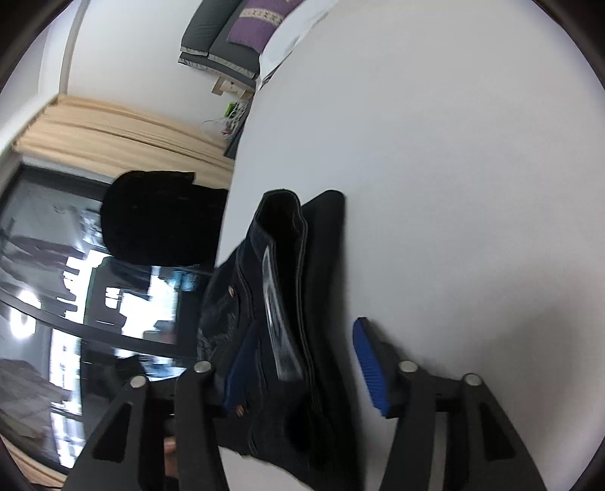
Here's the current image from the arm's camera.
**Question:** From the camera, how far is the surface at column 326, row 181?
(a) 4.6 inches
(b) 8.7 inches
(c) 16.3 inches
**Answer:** b

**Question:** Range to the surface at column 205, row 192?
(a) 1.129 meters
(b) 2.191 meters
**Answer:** a

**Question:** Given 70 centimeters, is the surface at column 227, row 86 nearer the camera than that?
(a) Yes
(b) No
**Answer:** b

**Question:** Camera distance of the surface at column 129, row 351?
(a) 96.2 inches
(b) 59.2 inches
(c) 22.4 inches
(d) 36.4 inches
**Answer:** d

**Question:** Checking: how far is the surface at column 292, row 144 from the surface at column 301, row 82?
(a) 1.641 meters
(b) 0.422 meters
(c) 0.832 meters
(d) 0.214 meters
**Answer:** d

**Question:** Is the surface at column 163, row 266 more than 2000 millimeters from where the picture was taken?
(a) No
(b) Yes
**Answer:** a

